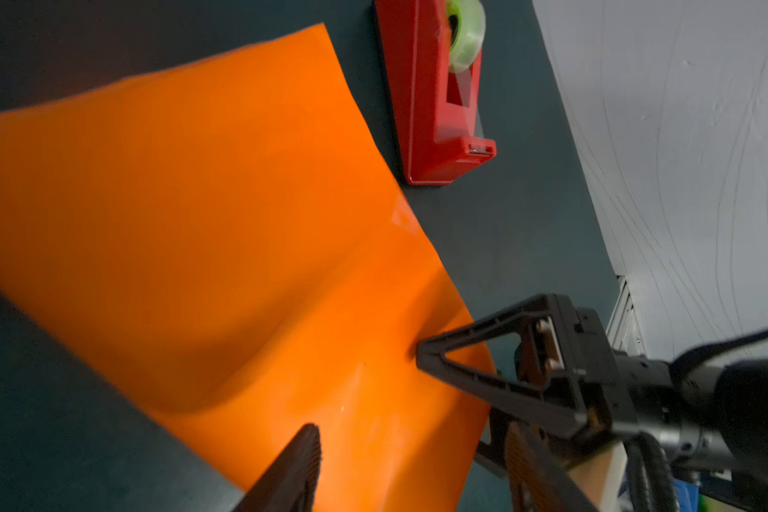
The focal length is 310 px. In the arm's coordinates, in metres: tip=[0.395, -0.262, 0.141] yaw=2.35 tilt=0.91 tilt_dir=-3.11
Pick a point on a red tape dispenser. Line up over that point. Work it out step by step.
Red tape dispenser: pixel (431, 62)
Going straight down, the gripper lands at: (335, 409)
Gap right in the image: about 0.079 m
Gap up in the image: about 0.213 m
Image right, in the arm's axes = (cos(yaw), sin(yaw)) = (cos(2.35), sin(2.35)) = (-0.703, 0.711)
Image up, in the arm's axes = (-sin(yaw), cos(yaw)) = (-0.711, -0.703)
Move = gap right * image right + gap up * image up = 0.079 * (-0.703, 0.711) + 0.213 * (-0.711, -0.703) = (-0.207, -0.094) m
Goal = tip + move = (0.395, -0.262) + (-0.207, -0.094) = (0.188, -0.356) m
Distance to move = sqrt((-0.207)^2 + (-0.094)^2) = 0.227 m
Lined up to begin with (within 0.02 m)? 0.227 >= 0.02, so no
